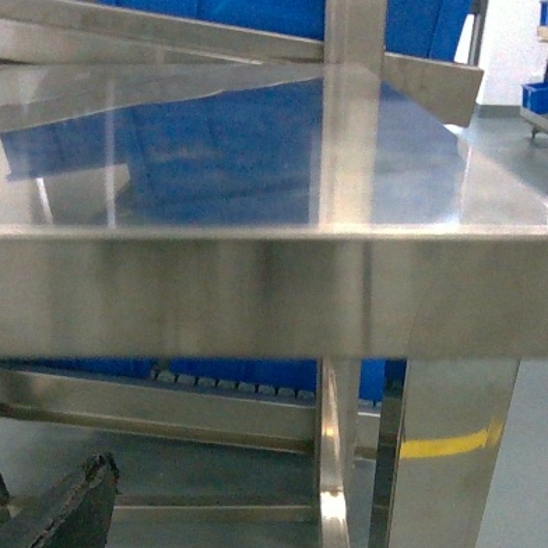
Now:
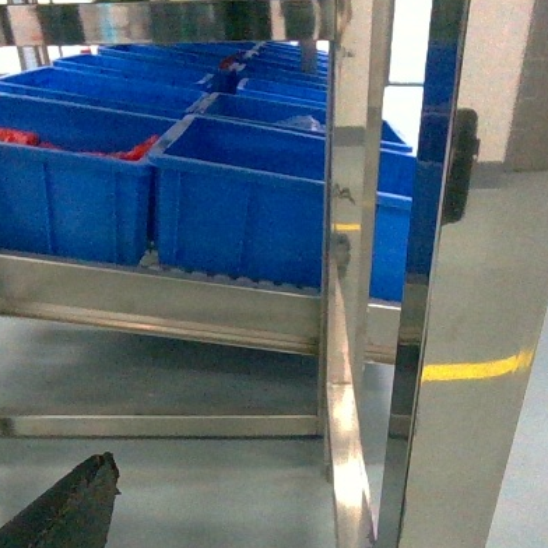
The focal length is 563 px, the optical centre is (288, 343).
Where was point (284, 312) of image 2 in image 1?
[281, 418]
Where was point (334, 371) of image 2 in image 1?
[326, 480]
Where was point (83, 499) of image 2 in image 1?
on the gripper
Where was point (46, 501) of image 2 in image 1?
on the gripper
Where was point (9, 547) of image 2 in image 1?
on the gripper
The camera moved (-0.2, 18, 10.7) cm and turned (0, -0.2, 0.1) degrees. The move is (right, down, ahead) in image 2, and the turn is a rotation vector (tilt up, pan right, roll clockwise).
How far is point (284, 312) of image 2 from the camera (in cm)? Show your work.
Match in image 1: (281, 418)
Lens distortion: small
Without the rotation = (281, 418) rotated by (0, 0.2, -0.1) degrees = (283, 418)
Parallax in y = 418 - 312 = 106 px
Pixels from centre = 418 - 343 = 75 px
Depth = (focal length * move down - pixels from centre * move ahead) / parallax = (563 * 18 - 75 * 10.7) / 106 = (10134 - 802.5) / 106 = 9331.5 / 106 = 88.0 cm
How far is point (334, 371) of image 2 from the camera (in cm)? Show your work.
Match in image 1: (326, 480)
Lens distortion: small
Without the rotation = (326, 480) rotated by (0, 0.2, -0.1) degrees = (328, 480)
Parallax in y = 480 - 371 = 109 px
Pixels from centre = 480 - 343 = 137 px
Depth = (focal length * move down - pixels from centre * move ahead) / parallax = (563 * 18 - 137 * 10.7) / 109 = (10134 - 1465.9) / 109 = 8668.1 / 109 = 79.5 cm
